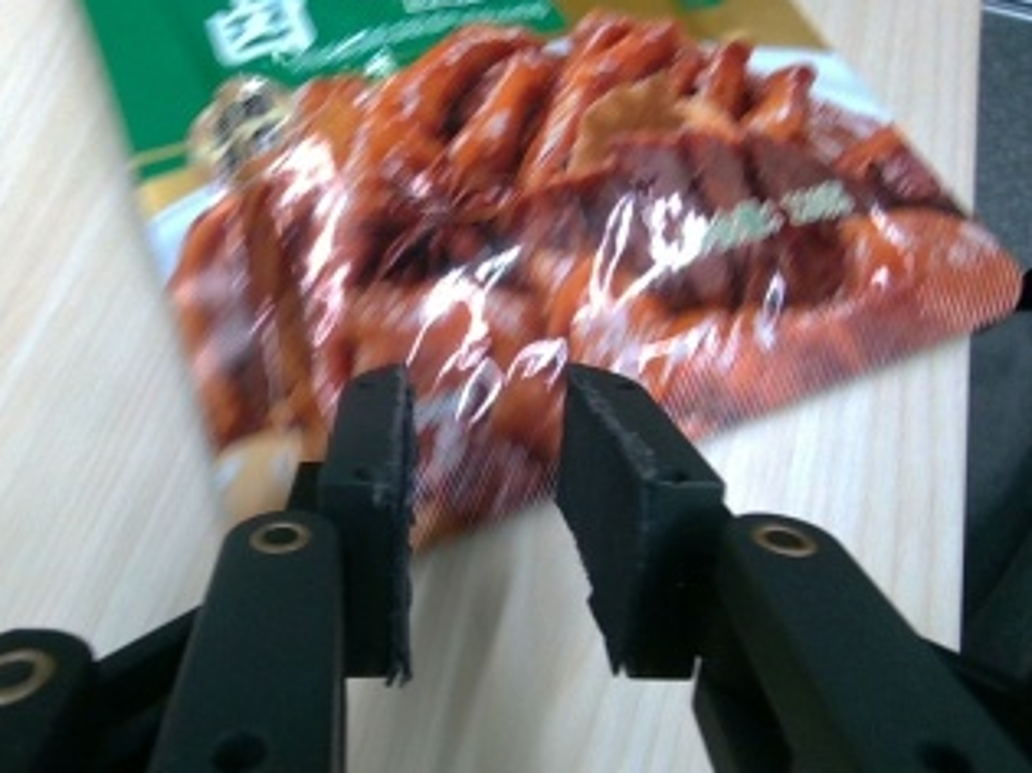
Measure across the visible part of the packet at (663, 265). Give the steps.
Actual span: about 17.2 cm
Opposite edges: (158, 265), (1013, 265)
Span in pixels = 1013 - 158 = 855 px
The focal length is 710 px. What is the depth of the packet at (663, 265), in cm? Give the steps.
Distance from the camera = focal length * actual span / span in pixels = 710 * 17.2 / 855 = 14.3 cm
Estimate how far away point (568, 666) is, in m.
0.124
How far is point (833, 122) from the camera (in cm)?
15.8
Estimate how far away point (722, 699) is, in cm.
7.0
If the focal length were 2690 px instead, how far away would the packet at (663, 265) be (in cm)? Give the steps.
Distance from the camera = focal length * actual span / span in pixels = 2690 * 17.2 / 855 = 54.1 cm
